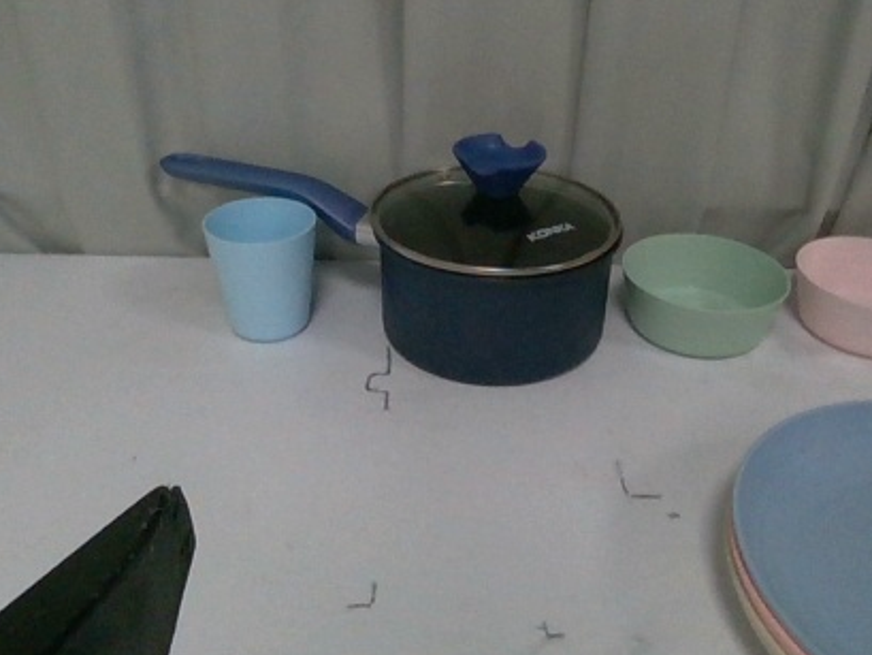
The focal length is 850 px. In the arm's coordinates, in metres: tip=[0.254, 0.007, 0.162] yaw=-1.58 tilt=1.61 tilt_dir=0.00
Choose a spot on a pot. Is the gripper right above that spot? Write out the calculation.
Pot: pixel (497, 248)
Going straight down, the gripper lands: below the image
Gap right in the image ≈ 0.030 m
Gap up in the image ≈ 0.408 m
Image right, in the arm's axes = (cos(yaw), sin(yaw)) = (cos(-1.58), sin(-1.58)) = (-0.009, -1.000)
Image up, in the arm's axes = (-sin(yaw), cos(yaw)) = (1.000, -0.009)
Move = gap right × image right + gap up × image up = 0.030 × (-0.009, -1.000) + 0.408 × (1.000, -0.009) = (0.408, -0.034) m
Goal = tip + move = (0.254, 0.007) + (0.408, -0.034) = (0.662, -0.027) m
Distance to move = √(0.408² + (-0.034)²) = 0.409 m
Lined up (within 0.02 m)? 0.409 ≥ 0.02, so no
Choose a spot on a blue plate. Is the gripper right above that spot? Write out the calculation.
Blue plate: pixel (819, 478)
Going straight down, the gripper lands: below the image
Gap right in the image ≈ 0.205 m
Gap up in the image ≈ 0.288 m
Image right, in the arm's axes = (cos(yaw), sin(yaw)) = (cos(-1.58), sin(-1.58)) = (-0.009, -1.000)
Image up, in the arm's axes = (-sin(yaw), cos(yaw)) = (1.000, -0.009)
Move = gap right × image right + gap up × image up = 0.205 × (-0.009, -1.000) + 0.288 × (1.000, -0.009) = (0.286, -0.208) m
Goal = tip + move = (0.254, 0.007) + (0.286, -0.208) = (0.540, -0.201) m
Distance to move = √(0.286² + (-0.208)²) = 0.354 m
Lined up (within 0.02 m)? 0.354 ≥ 0.02, so no
